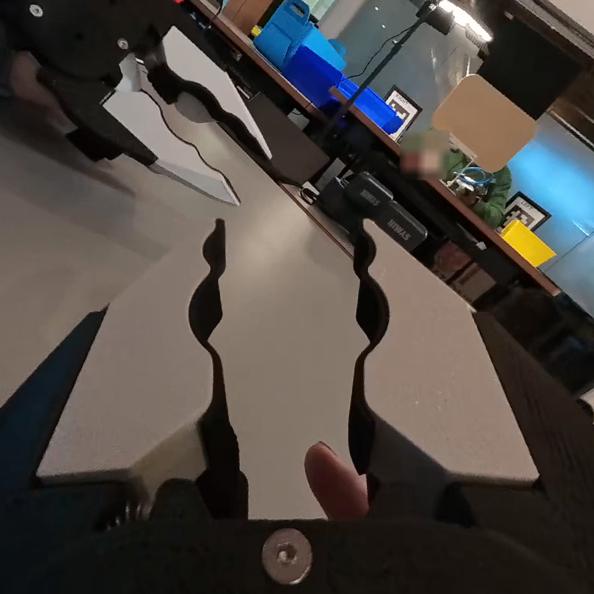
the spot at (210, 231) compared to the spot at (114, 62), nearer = the spot at (210, 231)
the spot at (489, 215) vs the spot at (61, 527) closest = the spot at (61, 527)
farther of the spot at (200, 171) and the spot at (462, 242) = the spot at (462, 242)
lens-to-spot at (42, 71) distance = 8 inches
